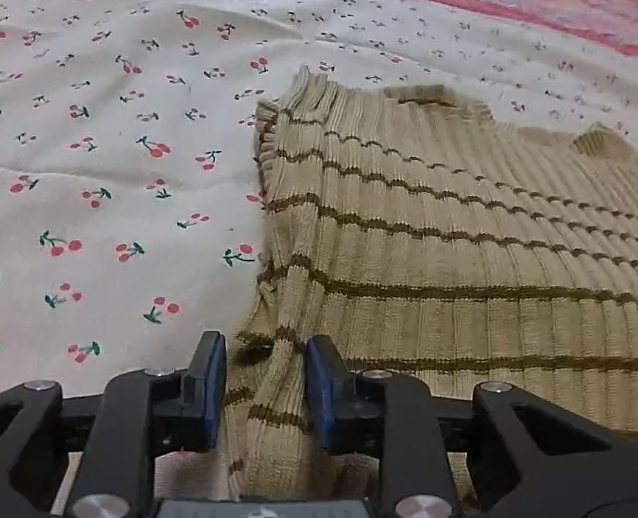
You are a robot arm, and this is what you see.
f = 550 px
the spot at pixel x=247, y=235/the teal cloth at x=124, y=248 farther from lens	No teal cloth visible
the cherry-print bedspread at x=80, y=121 to the spot at pixel x=135, y=245 straight line	10 centimetres
